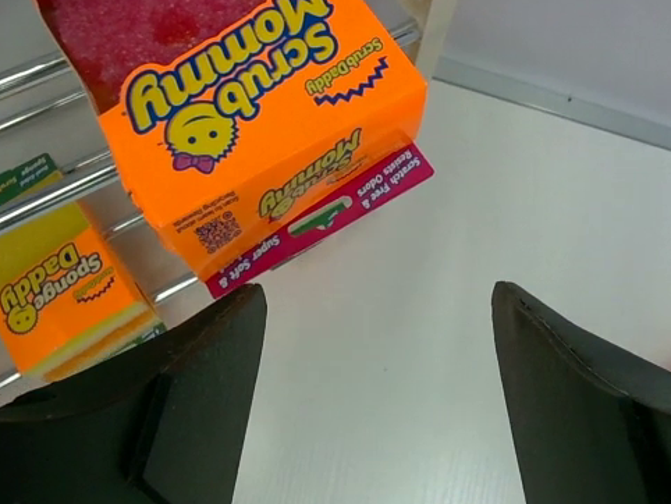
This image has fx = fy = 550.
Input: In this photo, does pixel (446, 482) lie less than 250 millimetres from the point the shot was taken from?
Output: no
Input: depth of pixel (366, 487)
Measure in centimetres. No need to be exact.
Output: about 38 centimetres
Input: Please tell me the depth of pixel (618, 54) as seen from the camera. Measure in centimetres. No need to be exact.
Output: about 40 centimetres
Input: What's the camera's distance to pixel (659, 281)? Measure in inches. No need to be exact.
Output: about 17 inches
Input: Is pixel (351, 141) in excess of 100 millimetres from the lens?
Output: yes
